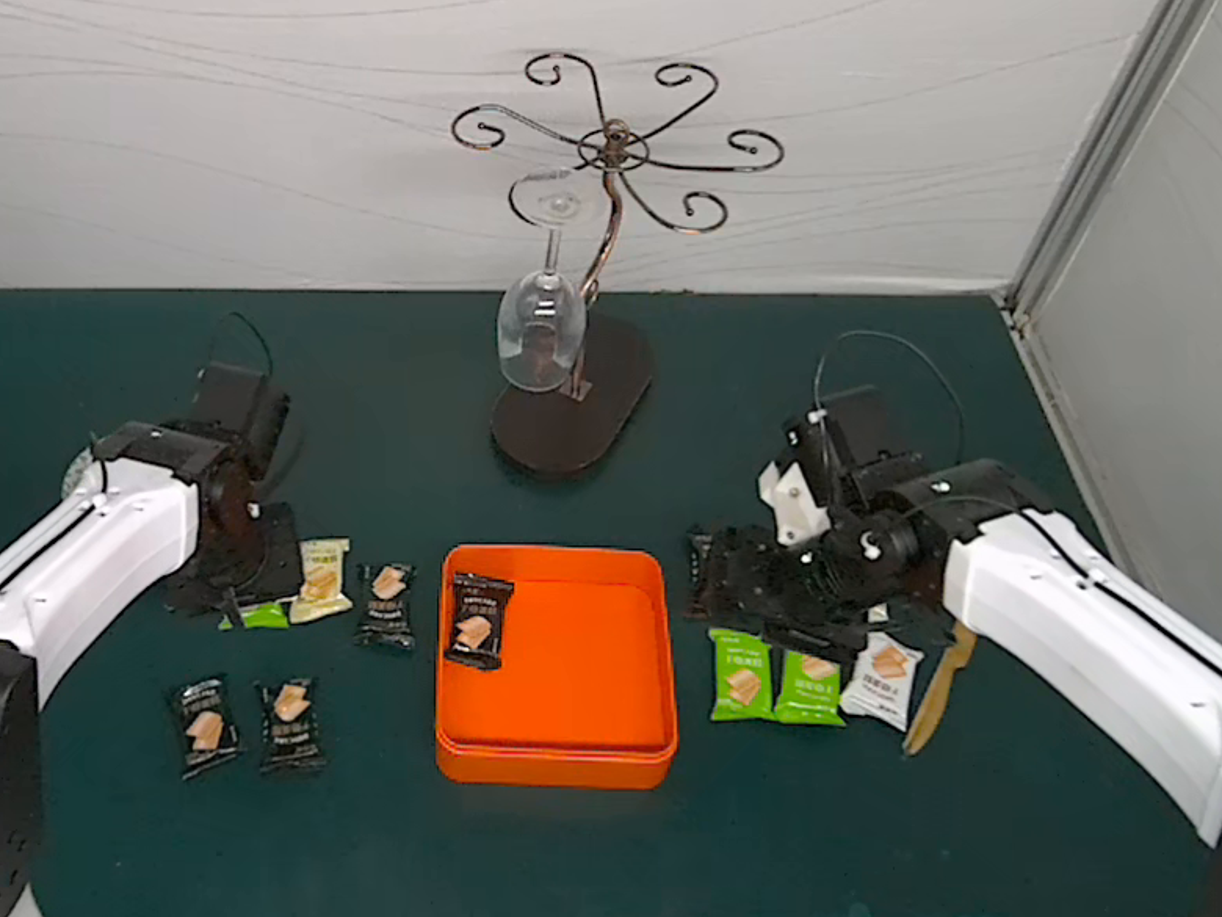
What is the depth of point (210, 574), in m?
0.782
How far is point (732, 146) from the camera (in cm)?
88.9
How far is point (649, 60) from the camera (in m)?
0.970
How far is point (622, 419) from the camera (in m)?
1.122
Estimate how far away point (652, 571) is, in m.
0.965
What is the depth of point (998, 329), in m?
1.226
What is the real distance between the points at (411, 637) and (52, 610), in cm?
48.4
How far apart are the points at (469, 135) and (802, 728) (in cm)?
54.5
